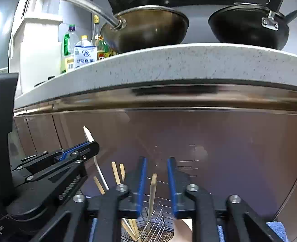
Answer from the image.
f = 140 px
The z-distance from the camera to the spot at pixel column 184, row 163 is 205 mm.
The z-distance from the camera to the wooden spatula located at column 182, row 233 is 132 mm.
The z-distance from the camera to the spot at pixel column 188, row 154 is 199 mm.
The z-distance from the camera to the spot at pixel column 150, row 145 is 216 mm.
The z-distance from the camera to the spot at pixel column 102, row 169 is 283 mm.
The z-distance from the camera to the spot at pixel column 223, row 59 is 135 mm.
